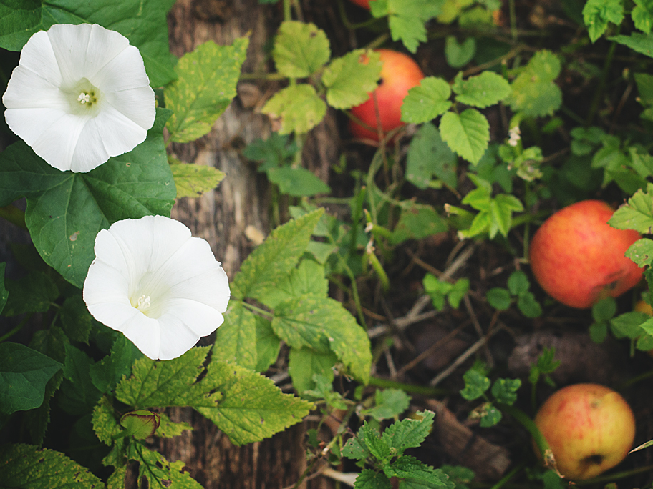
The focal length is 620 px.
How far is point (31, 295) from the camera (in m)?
0.275
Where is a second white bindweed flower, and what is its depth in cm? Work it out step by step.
Position in the image: (79, 96)
Endpoints: (20, 60), (144, 136)
Apparent size = √((144 - 20)² + (136 - 60)²) = 145 px
Real size ≈ 5.6 cm
Depth = focal length · real size / apparent size = 620 · 5.6 / 145 = 23.9 cm
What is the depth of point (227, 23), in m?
0.389
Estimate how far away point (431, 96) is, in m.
0.344
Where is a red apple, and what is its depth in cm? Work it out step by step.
Position in the image: (583, 254)
Endpoints: (536, 231), (635, 284)
Apparent size = √((635 - 536)² + (284 - 231)²) = 112 px
Real size ≈ 6.3 cm
Depth = focal length · real size / apparent size = 620 · 6.3 / 112 = 34.9 cm
